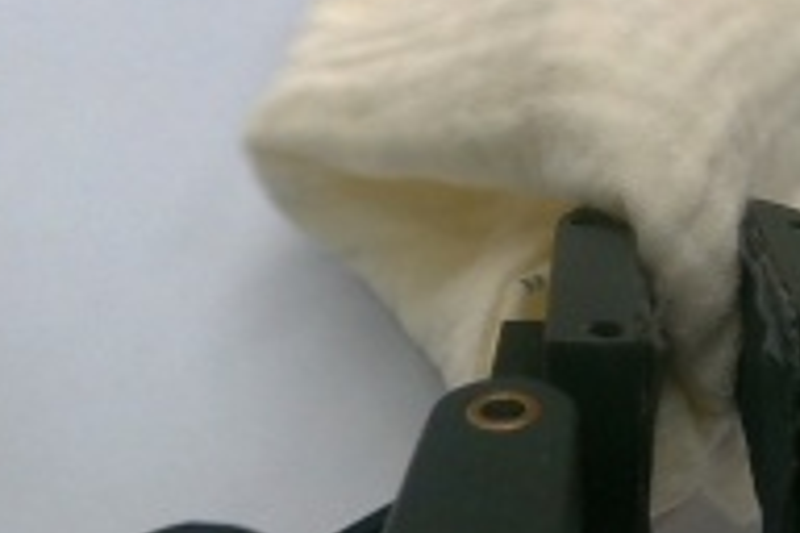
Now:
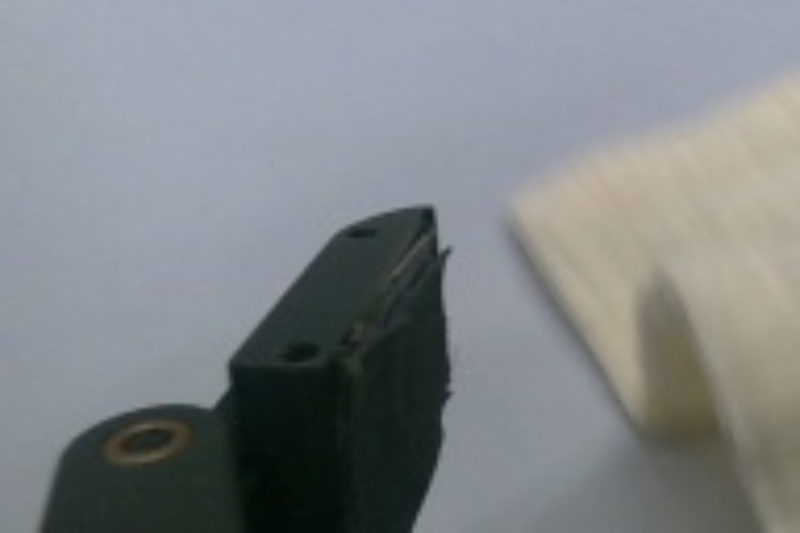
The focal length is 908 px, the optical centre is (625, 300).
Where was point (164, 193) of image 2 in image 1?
[47, 279]
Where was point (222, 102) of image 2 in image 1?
[113, 186]
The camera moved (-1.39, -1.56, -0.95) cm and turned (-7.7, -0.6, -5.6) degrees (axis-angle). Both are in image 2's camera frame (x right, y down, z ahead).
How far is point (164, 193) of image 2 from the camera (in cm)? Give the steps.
In image 1: (47, 279)
Lens distortion: small
Corrected for the turn = (47, 279) rotated by (7.7, 0.6, 5.6) degrees = (62, 100)
Shift in x = 62 − 164 = -102 px
Pixels from centre = 62 − 625 = -563 px
Depth = (focal length × move right − pixels from centre × move ahead) / shift = (908 × (-1.39) − (-563) × (-0.95)) / (-102) = (-1262.12 − 534.85) / (-102) = -1796.97 / (-102) = 17.6 cm
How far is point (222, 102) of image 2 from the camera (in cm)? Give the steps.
In image 1: (113, 186)
Lens distortion: small
Corrected for the turn = (113, 186) rotated by (7.7, 0.6, 5.6) degrees = (130, 10)
Shift in x = 130 − 222 = -92 px
Pixels from centre = 130 − 625 = -495 px
Depth = (focal length × move right − pixels from centre × move ahead) / shift = (908 × (-1.39) − (-495) × (-0.95)) / (-92) = (-1262.12 − 470.25) / (-92) = -1732.37 / (-92) = 18.8 cm
